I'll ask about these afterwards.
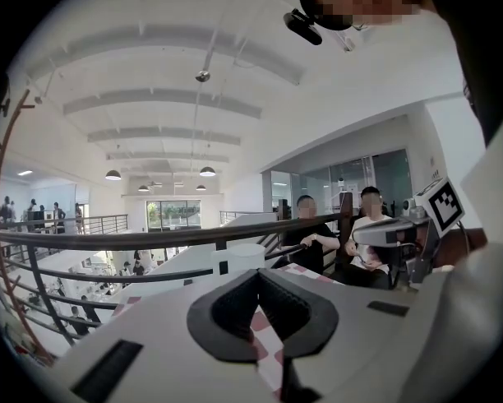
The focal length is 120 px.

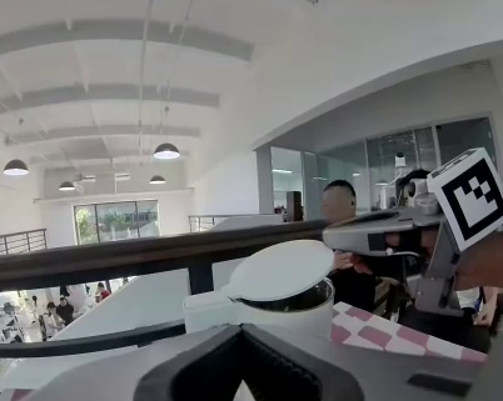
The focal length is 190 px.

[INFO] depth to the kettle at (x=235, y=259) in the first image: 38 cm.
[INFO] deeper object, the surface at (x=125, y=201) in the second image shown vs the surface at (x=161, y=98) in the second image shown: The surface at (x=125, y=201) in the second image shown.
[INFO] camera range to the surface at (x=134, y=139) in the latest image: 476 cm.
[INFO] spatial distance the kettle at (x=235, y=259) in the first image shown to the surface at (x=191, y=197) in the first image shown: 588 cm.
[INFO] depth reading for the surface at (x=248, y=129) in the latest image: 328 cm.
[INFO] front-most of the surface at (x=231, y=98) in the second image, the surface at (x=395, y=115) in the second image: The surface at (x=395, y=115) in the second image.
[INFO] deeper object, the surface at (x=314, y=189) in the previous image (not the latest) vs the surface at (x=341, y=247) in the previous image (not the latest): The surface at (x=314, y=189) in the previous image (not the latest).
